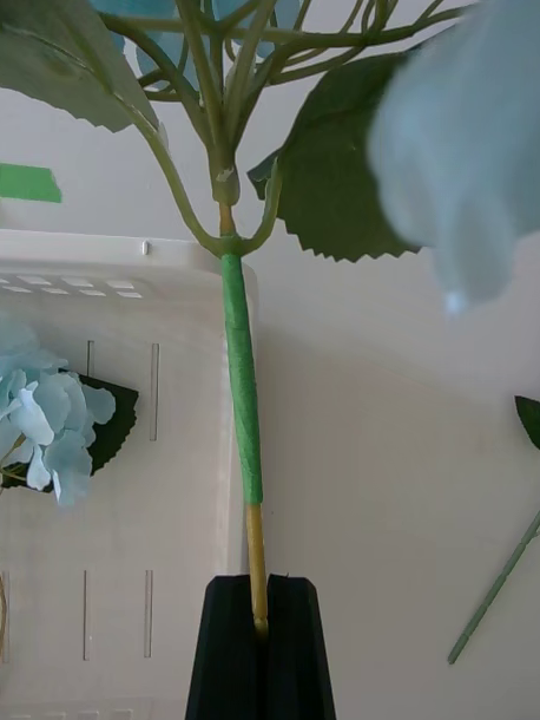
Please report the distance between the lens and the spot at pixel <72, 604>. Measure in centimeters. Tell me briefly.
Close to 35.5 cm.
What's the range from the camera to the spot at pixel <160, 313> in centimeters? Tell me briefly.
The camera is 34.7 cm from the spot at pixel <160, 313>.
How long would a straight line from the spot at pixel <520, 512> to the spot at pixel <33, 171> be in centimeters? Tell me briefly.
roughly 49.0 cm
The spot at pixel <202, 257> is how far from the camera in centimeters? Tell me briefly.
Depth: 24.4 cm.
